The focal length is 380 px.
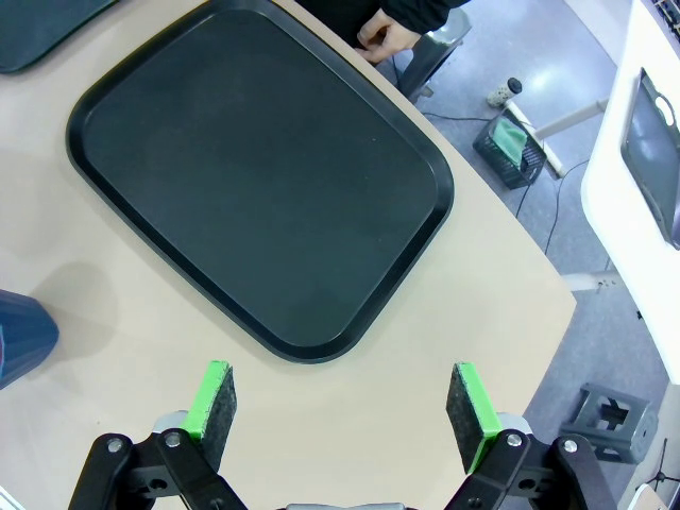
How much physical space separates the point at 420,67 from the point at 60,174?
46.49 inches

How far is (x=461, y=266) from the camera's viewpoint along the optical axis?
15.93 inches

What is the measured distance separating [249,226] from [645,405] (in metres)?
1.920

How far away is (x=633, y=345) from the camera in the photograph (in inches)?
74.82

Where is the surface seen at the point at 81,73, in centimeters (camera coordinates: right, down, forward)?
(-26.0, -18.9, 28.8)

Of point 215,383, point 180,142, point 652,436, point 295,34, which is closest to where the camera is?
point 215,383

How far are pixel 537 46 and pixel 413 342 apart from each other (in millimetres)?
2305

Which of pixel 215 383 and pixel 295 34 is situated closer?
pixel 215 383

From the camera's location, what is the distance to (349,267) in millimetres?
357

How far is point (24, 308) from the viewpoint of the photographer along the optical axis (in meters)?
0.216

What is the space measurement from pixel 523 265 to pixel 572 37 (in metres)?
2.653

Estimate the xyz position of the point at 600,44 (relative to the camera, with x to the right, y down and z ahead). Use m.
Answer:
(2.060, -1.740, 2.185)

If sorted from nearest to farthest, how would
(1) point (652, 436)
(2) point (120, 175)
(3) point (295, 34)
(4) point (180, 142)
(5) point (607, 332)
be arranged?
(2) point (120, 175) → (4) point (180, 142) → (3) point (295, 34) → (1) point (652, 436) → (5) point (607, 332)

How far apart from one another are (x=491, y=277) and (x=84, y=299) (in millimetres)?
417

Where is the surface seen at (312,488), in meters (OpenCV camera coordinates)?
(-0.027, 0.217, 0.328)

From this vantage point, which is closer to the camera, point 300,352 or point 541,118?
point 300,352

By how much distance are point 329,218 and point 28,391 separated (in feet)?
1.088

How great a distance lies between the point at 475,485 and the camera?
74 mm

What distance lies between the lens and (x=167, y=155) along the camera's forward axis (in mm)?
311

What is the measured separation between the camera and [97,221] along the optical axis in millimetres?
289

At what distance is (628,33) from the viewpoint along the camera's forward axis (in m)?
0.726

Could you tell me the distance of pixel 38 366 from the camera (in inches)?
10.08

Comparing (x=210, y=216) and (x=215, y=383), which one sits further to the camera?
(x=210, y=216)
